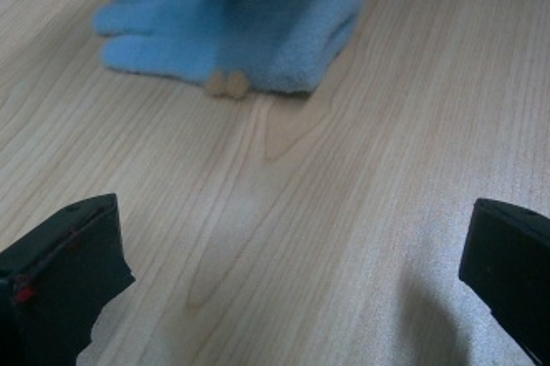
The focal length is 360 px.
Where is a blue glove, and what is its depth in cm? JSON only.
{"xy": [277, 40], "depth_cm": 14.0}
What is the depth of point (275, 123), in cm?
14.2
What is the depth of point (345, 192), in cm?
12.4
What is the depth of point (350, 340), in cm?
10.1
